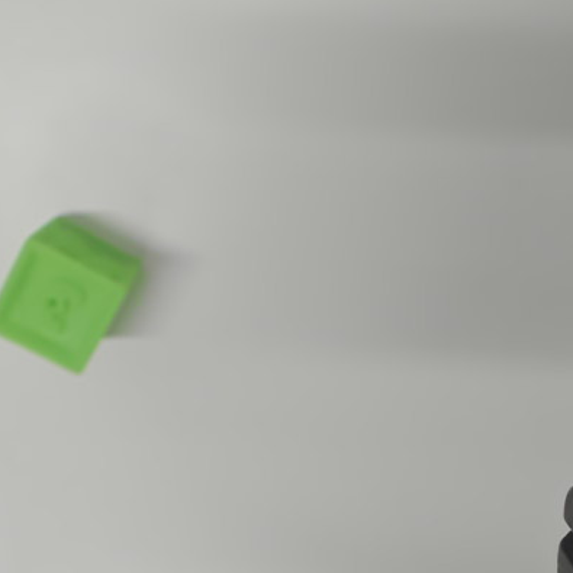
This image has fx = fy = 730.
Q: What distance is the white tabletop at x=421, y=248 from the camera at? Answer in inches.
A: 16.6
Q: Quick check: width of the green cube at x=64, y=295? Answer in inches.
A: 2.2
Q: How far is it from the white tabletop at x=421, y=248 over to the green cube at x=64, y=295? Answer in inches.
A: 7.8
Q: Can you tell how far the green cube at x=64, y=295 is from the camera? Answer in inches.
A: 14.7
